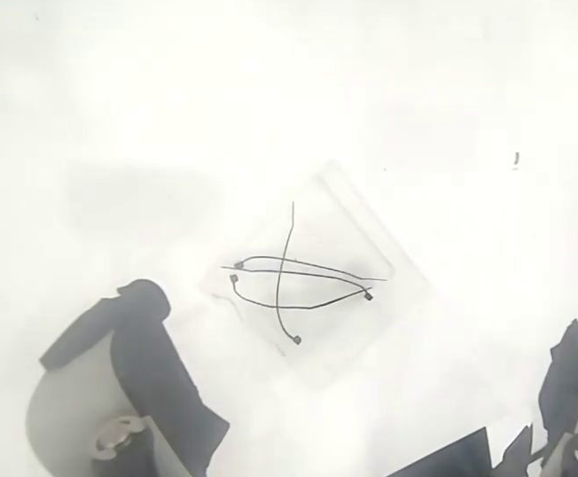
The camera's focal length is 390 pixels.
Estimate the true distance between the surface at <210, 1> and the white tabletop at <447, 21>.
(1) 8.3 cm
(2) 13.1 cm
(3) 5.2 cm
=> 2
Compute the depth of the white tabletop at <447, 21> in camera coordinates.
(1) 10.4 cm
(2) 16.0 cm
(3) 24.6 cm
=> 3
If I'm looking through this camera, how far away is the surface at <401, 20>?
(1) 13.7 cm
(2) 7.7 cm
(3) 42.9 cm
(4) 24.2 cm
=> 4
